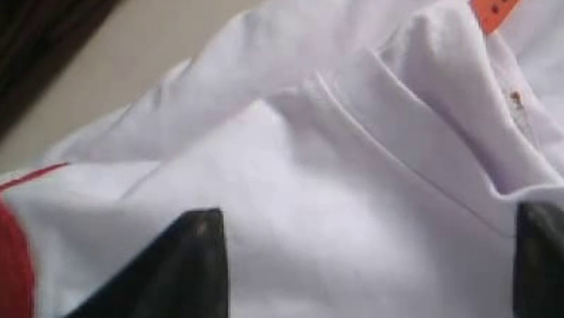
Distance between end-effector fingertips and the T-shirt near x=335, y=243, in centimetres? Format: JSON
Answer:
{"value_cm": 8.3}
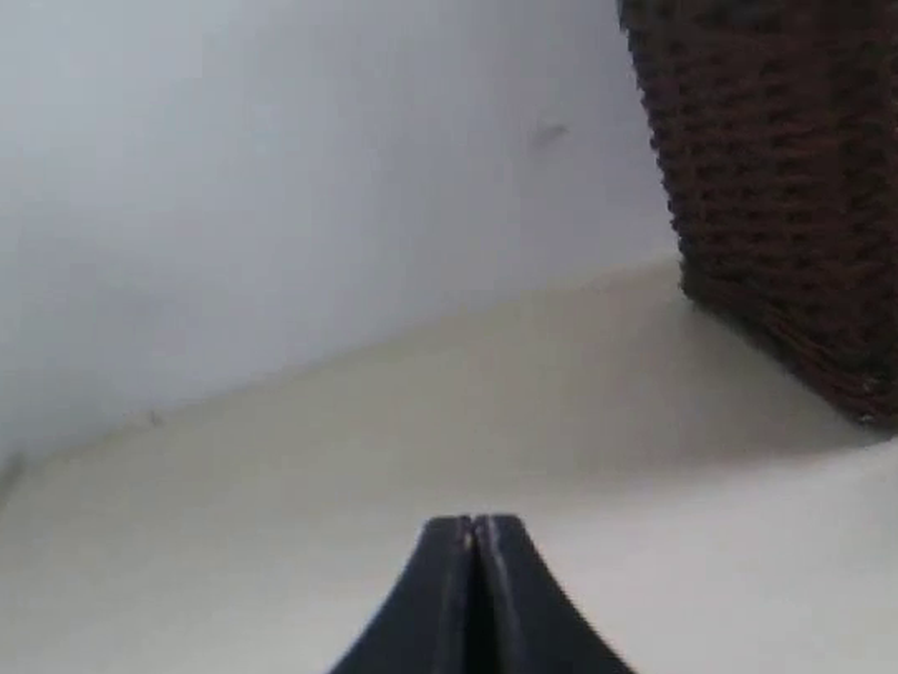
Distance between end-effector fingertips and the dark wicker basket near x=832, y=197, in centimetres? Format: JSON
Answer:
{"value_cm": 34.5}
